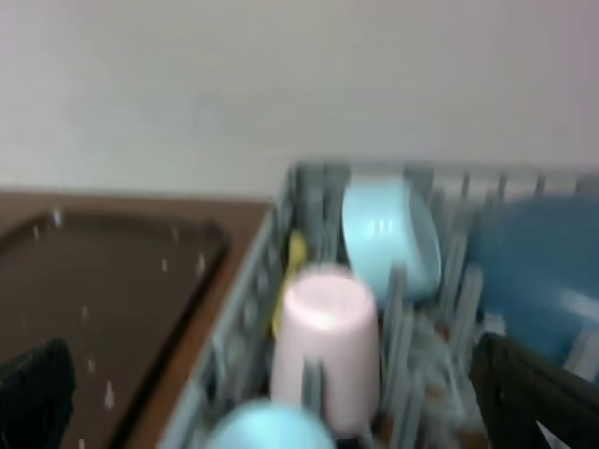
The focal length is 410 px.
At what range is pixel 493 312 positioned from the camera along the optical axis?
0.32 m

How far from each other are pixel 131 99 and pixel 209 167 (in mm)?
153

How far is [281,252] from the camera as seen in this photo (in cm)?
38.9

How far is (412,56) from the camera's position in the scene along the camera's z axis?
534 mm

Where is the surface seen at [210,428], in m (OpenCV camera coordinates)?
(-0.046, 0.105, 0.205)

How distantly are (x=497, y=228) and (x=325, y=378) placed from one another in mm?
209

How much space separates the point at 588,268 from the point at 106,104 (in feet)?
2.02

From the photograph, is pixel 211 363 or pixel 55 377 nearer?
pixel 55 377

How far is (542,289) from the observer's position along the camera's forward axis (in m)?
0.30

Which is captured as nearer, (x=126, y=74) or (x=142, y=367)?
(x=142, y=367)

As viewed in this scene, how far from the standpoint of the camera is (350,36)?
529mm

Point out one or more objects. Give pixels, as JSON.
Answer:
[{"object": "yellow spoon", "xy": [295, 270]}]

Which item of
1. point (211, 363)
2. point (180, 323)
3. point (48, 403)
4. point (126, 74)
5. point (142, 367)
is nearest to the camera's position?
point (48, 403)

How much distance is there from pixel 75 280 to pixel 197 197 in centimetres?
25.2

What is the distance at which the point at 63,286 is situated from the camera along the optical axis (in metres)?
0.42

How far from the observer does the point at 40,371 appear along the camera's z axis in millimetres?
79

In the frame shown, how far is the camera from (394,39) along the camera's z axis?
0.53m

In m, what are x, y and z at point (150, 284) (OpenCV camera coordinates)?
(-0.163, 0.066, 0.430)
